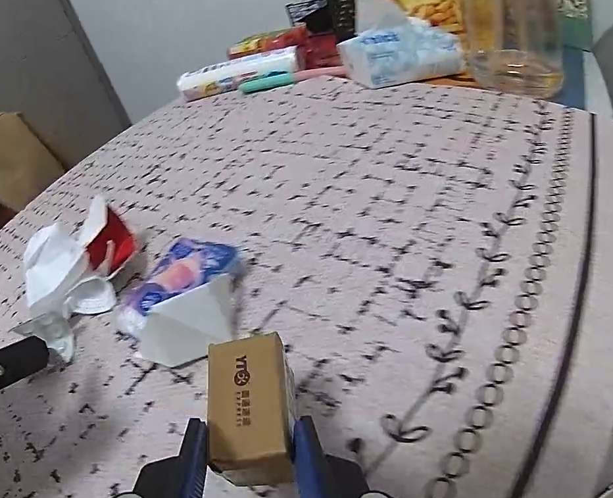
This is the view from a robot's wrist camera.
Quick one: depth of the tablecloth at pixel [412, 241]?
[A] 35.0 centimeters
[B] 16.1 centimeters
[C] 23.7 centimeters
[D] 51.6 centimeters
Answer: [C] 23.7 centimeters
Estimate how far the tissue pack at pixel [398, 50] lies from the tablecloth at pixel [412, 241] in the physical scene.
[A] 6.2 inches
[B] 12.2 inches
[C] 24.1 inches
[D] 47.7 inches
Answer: [B] 12.2 inches
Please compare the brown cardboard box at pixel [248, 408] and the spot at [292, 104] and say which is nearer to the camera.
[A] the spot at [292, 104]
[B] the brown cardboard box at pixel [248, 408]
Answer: [B] the brown cardboard box at pixel [248, 408]
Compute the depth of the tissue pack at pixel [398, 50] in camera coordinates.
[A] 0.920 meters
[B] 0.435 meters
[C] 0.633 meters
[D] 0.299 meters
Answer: [B] 0.435 meters
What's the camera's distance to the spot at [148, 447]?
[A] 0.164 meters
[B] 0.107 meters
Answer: [A] 0.164 meters
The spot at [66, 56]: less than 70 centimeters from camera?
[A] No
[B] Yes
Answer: [A] No
